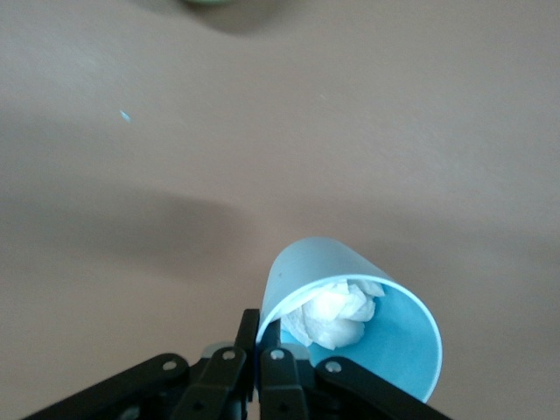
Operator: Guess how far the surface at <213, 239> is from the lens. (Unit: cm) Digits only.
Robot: 33.8
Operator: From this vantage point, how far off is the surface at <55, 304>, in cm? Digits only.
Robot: 33.4
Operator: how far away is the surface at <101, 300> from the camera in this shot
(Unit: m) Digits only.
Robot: 0.338
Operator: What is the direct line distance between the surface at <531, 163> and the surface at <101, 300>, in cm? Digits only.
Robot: 46.6
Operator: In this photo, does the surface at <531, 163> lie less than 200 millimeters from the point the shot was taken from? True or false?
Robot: false
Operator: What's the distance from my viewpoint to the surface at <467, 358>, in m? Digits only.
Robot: 0.395
